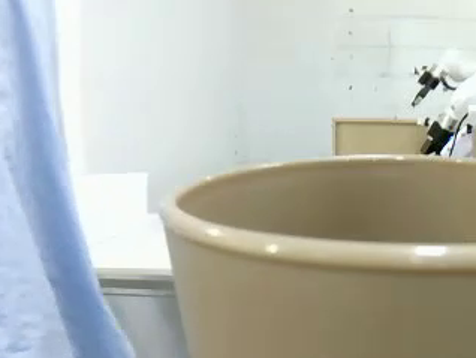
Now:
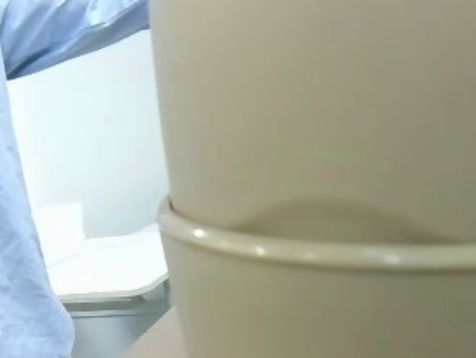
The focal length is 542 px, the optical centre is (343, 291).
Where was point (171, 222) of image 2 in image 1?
moved
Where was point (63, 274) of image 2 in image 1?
[134, 246]
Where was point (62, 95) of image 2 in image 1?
[122, 61]
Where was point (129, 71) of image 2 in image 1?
[186, 45]
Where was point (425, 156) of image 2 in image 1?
out of view
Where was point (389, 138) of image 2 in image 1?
out of view
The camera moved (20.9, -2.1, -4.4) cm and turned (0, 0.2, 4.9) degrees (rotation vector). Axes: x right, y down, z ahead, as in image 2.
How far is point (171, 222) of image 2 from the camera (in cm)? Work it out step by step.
In image 1: it moved, so can't triangulate
Depth ≈ 6.7 cm
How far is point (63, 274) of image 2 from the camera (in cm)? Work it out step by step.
In image 1: (134, 246)
Lens distortion: too large to triangulate
Depth ≈ 126.1 cm
